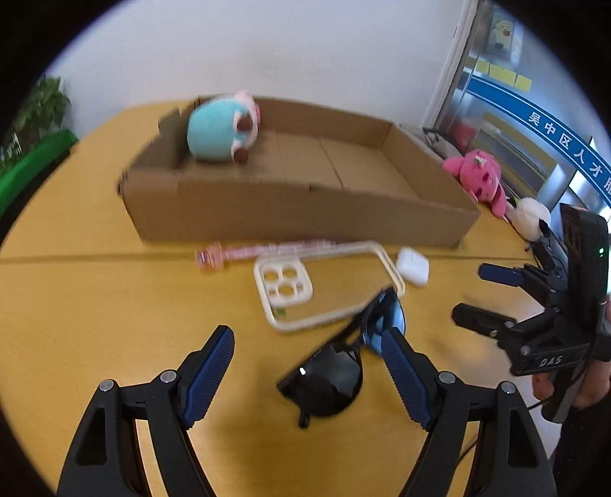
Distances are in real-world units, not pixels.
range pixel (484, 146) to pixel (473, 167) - 15.1 inches.
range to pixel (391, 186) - 14.8 inches.
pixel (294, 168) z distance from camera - 13.4 inches.
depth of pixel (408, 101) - 29.1 inches.
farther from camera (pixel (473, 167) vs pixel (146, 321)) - Pixel (473, 167).
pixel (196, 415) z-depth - 2.4 inches.
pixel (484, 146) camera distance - 24.8 inches.
